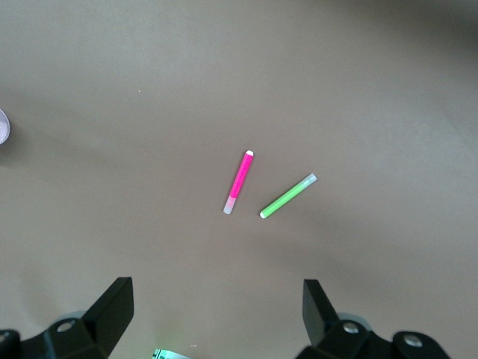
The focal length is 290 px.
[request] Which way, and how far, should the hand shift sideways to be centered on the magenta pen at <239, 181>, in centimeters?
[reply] Close to 1.2 centimeters to the right.
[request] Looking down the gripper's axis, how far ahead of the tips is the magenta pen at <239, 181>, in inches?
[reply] Estimated 15.9 inches.
